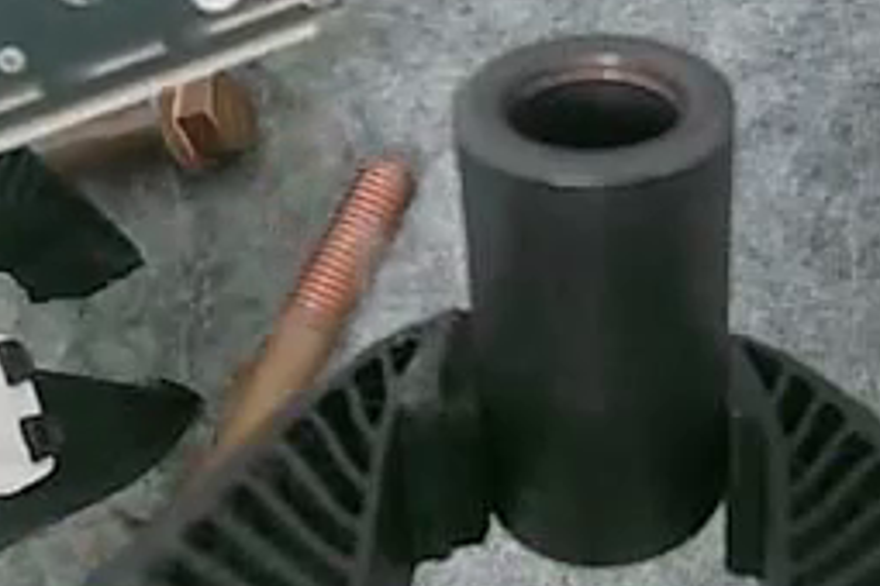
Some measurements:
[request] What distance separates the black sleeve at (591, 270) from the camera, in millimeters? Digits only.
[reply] 110
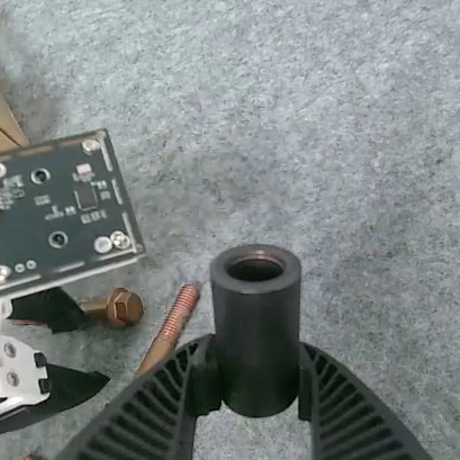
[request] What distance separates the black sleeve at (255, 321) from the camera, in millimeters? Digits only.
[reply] 110
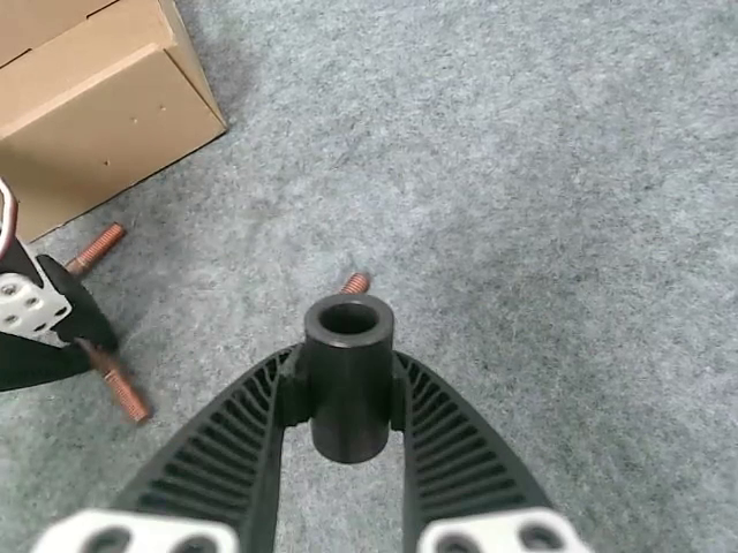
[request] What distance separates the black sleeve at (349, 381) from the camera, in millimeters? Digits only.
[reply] 114
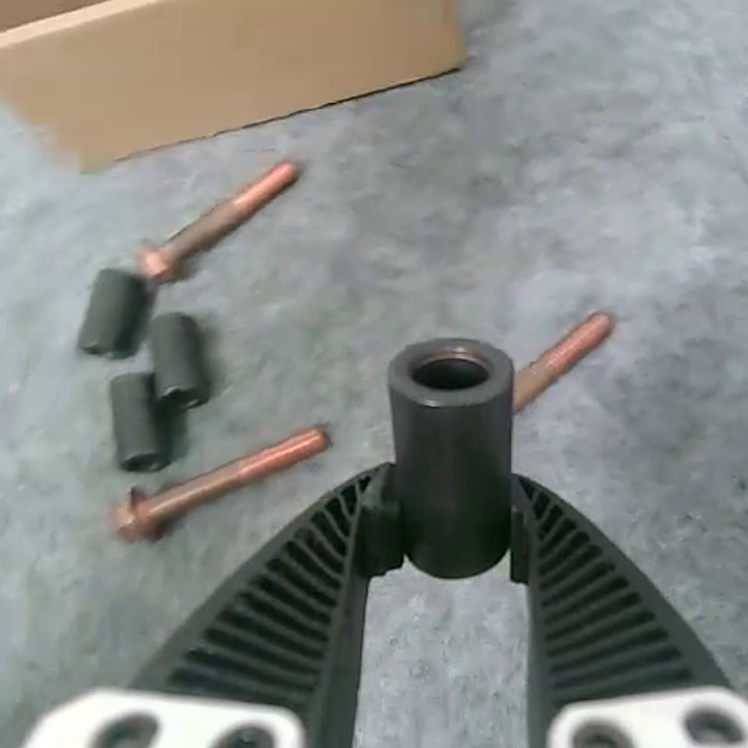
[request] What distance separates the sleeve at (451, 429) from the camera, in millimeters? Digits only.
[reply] 107
